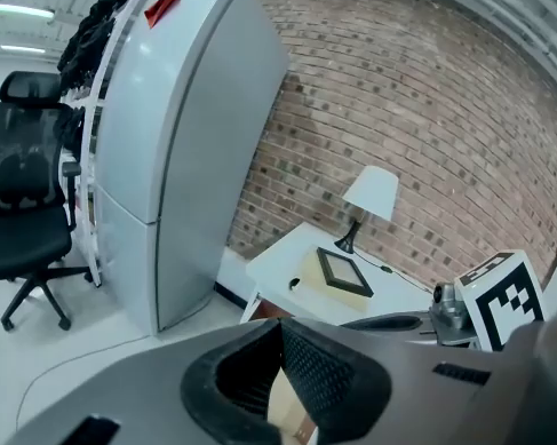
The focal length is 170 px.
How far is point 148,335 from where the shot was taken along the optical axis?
0.669 m

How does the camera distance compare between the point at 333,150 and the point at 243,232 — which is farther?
the point at 243,232

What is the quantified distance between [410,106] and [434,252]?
731mm

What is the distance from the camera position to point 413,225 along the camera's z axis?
73.6 centimetres

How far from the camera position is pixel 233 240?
1.090 m

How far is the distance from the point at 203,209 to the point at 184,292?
0.477m

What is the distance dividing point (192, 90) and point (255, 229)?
75.7 centimetres

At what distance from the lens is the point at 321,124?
2.627 feet

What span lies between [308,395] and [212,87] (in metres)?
0.670

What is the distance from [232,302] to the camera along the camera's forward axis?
112.9 cm

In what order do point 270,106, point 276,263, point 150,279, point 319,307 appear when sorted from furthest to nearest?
point 270,106 → point 150,279 → point 276,263 → point 319,307

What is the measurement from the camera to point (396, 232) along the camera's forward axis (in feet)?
2.533

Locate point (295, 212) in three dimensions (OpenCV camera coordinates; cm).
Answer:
(9.2, -5.6, 92.6)

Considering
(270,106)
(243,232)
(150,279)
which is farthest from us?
(243,232)

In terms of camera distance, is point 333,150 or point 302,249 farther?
point 333,150

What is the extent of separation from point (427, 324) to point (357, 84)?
1.008m

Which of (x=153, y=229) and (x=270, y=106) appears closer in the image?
(x=153, y=229)

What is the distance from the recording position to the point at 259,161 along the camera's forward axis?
3.086 ft

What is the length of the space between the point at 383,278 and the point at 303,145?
71.9cm

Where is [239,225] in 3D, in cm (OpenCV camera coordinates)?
(-24.1, 2.0, 105.5)

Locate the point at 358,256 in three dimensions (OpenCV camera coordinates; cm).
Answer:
(36.2, 15.1, 73.1)

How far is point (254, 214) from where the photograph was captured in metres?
1.006

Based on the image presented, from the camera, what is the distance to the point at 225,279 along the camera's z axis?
3.687 ft
